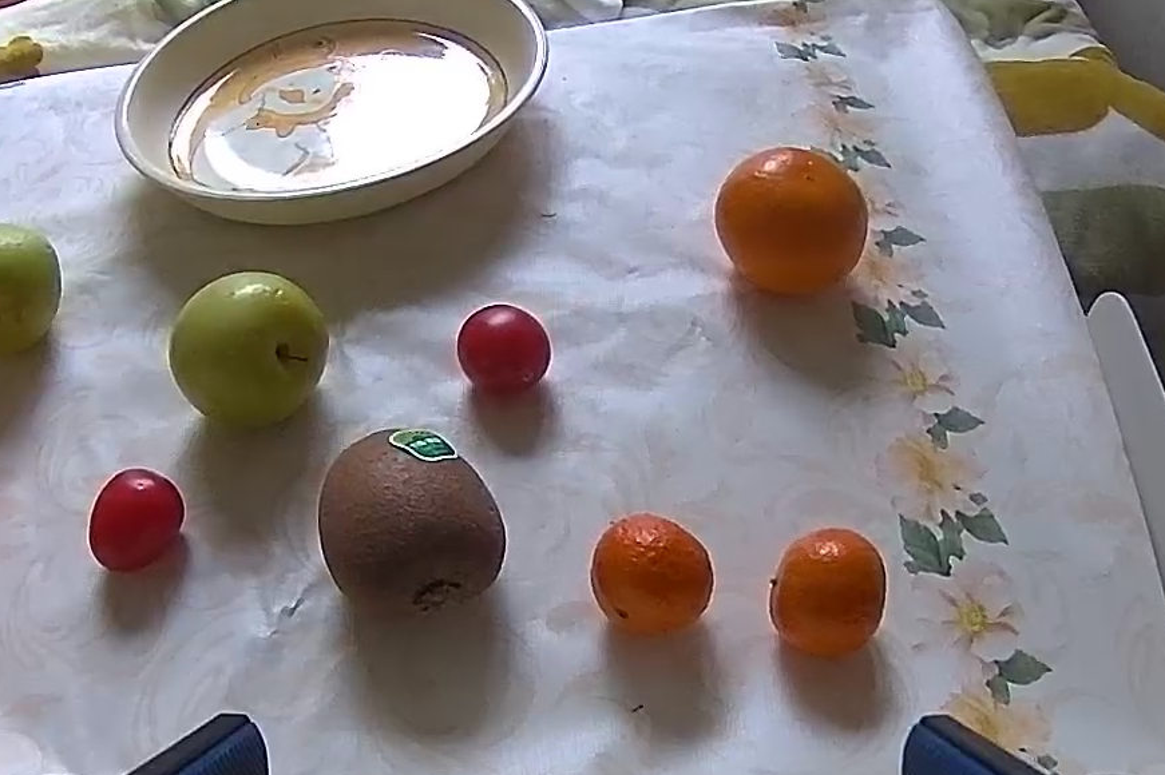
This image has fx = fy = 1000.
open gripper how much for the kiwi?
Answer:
5.1 cm
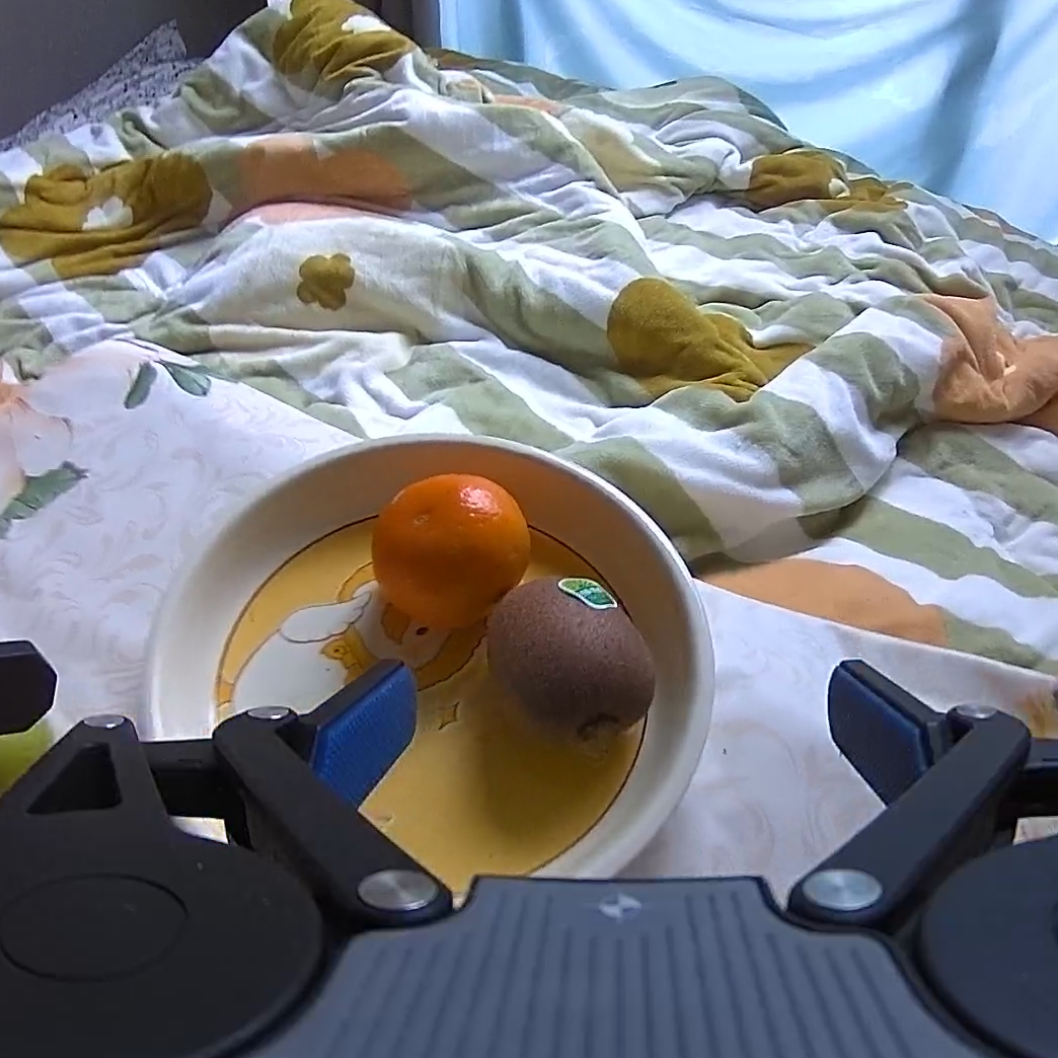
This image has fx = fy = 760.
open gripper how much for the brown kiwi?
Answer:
4.5 cm
